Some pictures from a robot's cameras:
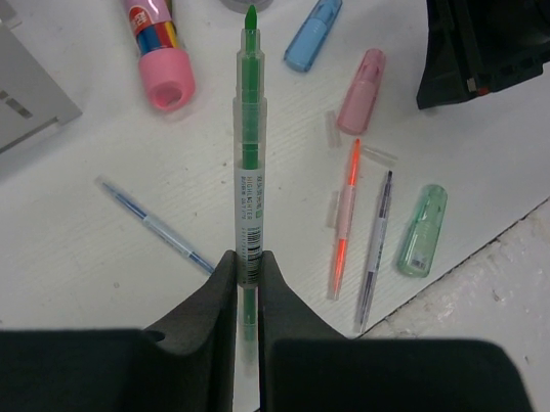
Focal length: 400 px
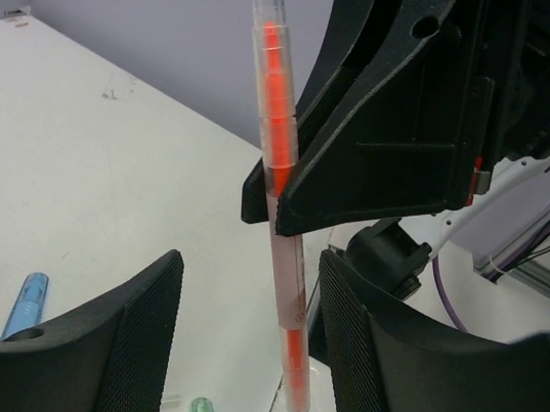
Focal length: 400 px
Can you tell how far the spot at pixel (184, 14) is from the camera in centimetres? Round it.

71

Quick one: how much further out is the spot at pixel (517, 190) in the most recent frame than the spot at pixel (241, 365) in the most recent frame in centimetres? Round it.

24

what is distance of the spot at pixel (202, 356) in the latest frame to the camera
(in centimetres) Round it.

41

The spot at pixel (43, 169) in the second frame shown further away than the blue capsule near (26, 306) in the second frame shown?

yes

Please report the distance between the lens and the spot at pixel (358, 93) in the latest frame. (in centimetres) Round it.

12

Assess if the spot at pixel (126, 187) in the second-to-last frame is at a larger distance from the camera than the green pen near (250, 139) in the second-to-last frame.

yes

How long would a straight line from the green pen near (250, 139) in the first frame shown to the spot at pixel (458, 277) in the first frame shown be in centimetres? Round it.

30

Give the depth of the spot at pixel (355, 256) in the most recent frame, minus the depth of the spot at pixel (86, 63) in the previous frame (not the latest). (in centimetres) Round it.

10

